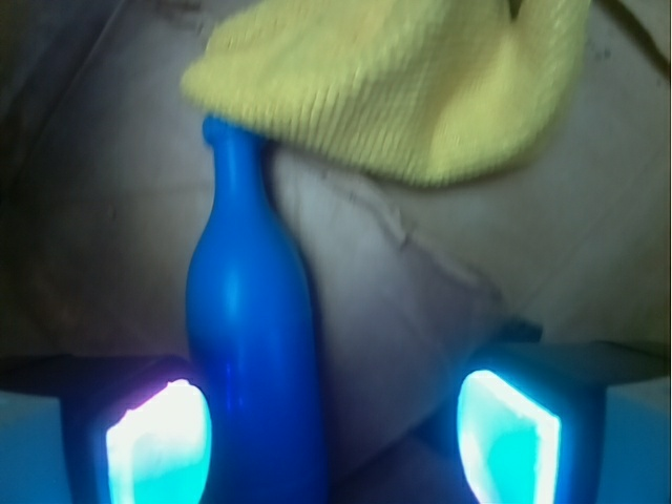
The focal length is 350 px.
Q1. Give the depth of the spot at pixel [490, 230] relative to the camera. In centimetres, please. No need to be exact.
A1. 10 centimetres

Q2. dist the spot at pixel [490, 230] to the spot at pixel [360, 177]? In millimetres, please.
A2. 42 millimetres

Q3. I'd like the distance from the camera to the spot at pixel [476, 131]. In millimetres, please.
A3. 96 millimetres

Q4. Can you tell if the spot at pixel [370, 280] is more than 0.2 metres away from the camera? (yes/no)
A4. no

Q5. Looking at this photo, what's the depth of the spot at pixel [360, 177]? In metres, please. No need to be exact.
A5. 0.11 metres

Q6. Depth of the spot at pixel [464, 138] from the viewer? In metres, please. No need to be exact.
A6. 0.10 metres

